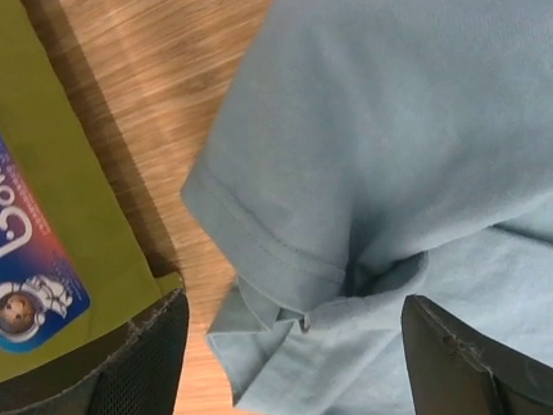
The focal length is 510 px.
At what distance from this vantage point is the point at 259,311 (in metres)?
0.219

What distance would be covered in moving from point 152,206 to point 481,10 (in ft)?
0.578

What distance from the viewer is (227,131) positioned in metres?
0.206

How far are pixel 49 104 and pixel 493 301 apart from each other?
0.674 ft

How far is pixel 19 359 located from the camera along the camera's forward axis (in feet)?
0.574

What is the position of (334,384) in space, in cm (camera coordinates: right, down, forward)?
(2.9, 8.9, 24.6)

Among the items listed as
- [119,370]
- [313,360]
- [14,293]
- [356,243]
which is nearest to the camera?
[119,370]

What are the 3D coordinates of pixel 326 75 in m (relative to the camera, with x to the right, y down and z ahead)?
(0.019, -0.048, 0.188)

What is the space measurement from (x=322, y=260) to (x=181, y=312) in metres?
0.070

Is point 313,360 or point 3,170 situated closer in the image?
point 3,170

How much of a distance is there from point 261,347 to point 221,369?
0.046m

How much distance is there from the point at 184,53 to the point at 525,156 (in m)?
0.148

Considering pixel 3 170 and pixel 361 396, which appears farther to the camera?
pixel 361 396

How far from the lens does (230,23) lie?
0.701 ft

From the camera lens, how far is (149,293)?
240 millimetres

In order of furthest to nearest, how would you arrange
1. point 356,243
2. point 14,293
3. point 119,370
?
point 356,243 > point 14,293 > point 119,370

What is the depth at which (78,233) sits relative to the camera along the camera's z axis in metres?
0.212

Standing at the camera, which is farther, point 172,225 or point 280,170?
point 172,225

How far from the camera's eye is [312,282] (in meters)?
0.195

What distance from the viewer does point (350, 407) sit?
0.864 feet

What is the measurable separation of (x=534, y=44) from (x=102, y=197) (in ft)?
0.606

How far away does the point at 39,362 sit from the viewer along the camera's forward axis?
18.1 centimetres

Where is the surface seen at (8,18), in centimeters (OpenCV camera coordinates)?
(-10.6, -7.4, 21.0)
